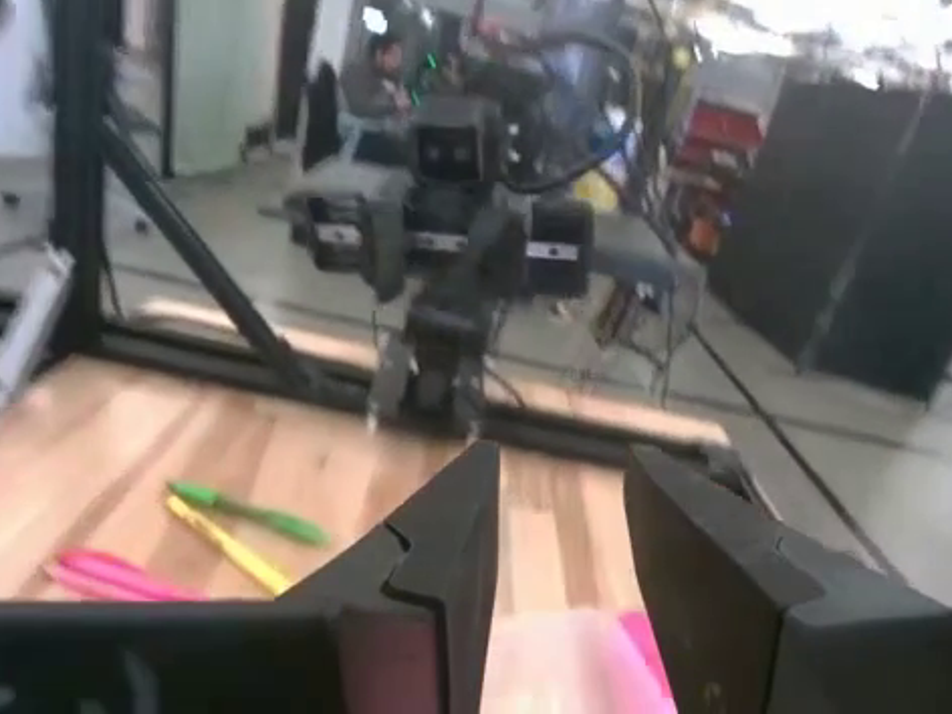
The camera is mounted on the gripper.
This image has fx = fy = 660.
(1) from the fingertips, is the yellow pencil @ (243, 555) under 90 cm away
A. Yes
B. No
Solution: A
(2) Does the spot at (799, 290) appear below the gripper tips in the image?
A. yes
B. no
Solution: B
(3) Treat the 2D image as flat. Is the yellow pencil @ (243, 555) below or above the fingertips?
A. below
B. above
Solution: A
